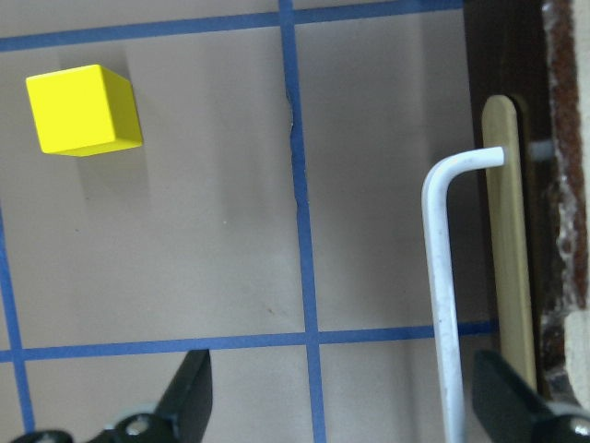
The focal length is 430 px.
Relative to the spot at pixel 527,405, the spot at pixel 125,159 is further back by 21.0 centimetres.
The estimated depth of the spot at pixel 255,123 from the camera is 31.6 centimetres.
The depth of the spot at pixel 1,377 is 34.2 centimetres.
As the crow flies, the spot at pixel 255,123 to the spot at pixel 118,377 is 22.7 centimetres.
